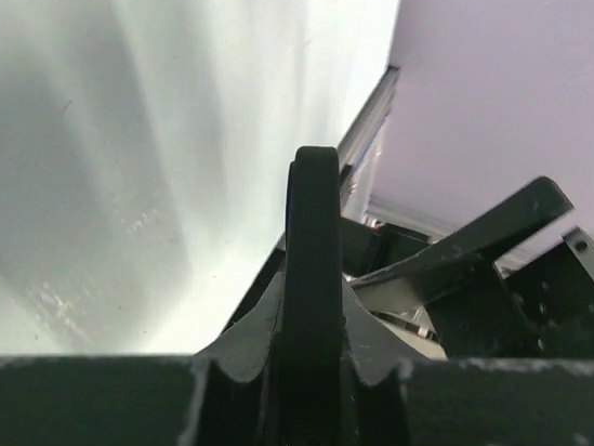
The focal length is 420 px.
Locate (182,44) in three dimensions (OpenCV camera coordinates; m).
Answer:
(-0.044, -0.069, 0.166)

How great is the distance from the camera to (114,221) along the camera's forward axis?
0.543 feet

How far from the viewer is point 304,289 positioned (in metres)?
0.09

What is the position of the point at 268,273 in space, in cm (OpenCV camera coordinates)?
(-2.5, 4.6, 38.8)

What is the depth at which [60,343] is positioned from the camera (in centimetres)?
16.1

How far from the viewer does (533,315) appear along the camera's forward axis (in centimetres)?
21.5

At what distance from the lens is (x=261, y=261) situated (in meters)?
0.36

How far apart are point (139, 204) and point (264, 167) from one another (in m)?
0.12

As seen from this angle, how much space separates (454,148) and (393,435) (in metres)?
0.73

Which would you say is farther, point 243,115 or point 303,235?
point 243,115

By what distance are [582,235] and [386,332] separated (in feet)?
0.55

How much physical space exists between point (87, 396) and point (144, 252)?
167 mm

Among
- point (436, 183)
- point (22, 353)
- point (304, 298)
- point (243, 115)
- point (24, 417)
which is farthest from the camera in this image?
point (436, 183)

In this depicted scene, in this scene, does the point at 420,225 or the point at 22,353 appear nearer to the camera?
the point at 22,353

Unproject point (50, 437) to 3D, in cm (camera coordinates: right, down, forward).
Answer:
(-1.8, 1.6, 3.1)

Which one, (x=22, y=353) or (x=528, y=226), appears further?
(x=528, y=226)

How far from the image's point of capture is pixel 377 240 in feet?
1.49

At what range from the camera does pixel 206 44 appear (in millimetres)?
180

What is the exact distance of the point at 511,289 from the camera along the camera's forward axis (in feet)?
0.74

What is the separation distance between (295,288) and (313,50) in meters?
0.25

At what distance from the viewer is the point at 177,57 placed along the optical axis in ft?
0.55

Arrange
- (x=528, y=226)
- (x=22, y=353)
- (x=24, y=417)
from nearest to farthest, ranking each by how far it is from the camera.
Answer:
(x=24, y=417)
(x=22, y=353)
(x=528, y=226)

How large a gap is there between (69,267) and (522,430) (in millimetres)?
156
